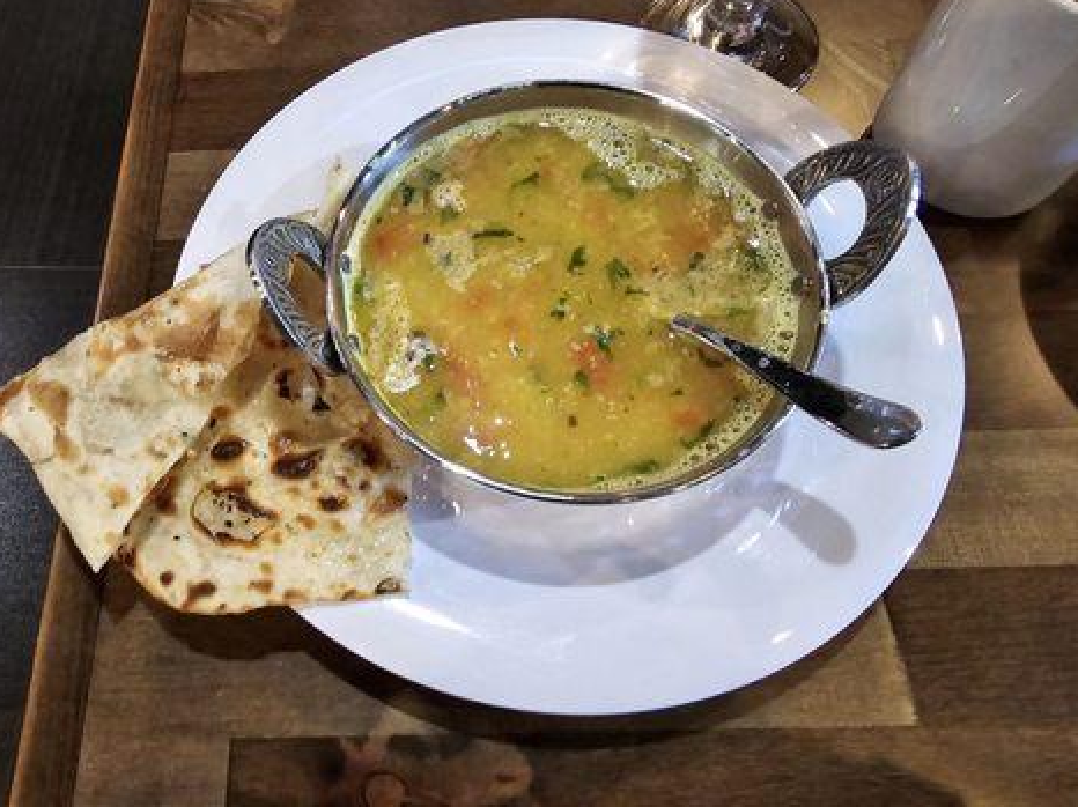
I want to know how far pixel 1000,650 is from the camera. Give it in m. Estimated at 0.474 m.
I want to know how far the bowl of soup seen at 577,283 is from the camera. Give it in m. Estimated at 0.498 m.
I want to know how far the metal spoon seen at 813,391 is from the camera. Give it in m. Estimated at 0.451 m.
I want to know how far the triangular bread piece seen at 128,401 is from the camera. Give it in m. Estimated at 0.473 m.
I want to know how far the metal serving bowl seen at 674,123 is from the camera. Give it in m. Estimated at 0.515 m.
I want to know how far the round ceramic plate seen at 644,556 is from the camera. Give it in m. Estimated at 0.469 m.
